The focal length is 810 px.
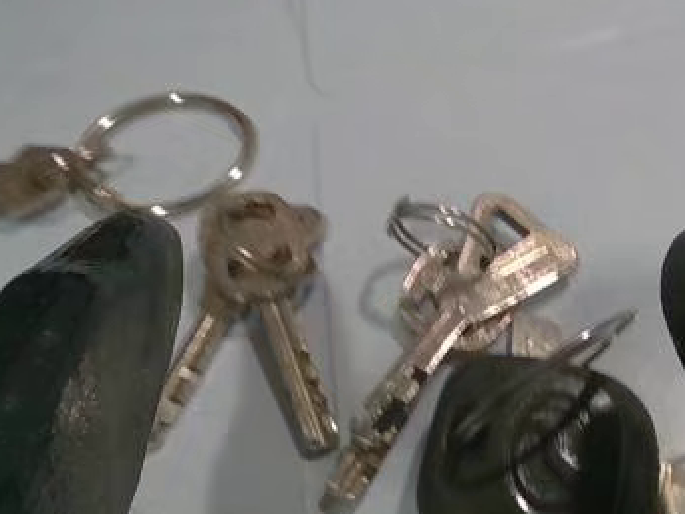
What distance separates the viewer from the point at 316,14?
0.242 m

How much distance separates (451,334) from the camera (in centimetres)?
14.7

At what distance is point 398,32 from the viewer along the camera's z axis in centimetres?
23.0

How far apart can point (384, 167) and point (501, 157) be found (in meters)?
0.027

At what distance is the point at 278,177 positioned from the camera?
191 mm

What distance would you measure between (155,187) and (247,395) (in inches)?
2.62

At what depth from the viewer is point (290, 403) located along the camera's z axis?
0.148 metres

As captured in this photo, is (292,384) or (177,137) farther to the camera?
(177,137)

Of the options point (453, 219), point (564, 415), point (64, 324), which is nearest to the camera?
point (64, 324)

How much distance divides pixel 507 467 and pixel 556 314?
4.2 cm

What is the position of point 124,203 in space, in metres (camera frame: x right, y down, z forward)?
(-0.052, -0.013, 0.193)

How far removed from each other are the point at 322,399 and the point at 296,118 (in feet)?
0.286

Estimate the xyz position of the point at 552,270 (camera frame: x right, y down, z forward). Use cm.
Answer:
(4.1, 0.3, 15.6)

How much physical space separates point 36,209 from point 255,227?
59 millimetres

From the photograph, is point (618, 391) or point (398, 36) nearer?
point (618, 391)

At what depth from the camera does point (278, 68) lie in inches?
8.79

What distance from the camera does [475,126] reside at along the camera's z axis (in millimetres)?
194

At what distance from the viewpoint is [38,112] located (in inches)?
8.63

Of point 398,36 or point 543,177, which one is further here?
point 398,36

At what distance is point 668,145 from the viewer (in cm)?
18.1

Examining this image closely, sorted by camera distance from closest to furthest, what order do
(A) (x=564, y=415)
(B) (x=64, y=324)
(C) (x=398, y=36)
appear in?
(B) (x=64, y=324), (A) (x=564, y=415), (C) (x=398, y=36)

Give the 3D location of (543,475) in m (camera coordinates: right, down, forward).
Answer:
(0.028, 0.030, 0.114)

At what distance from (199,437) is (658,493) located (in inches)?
3.06
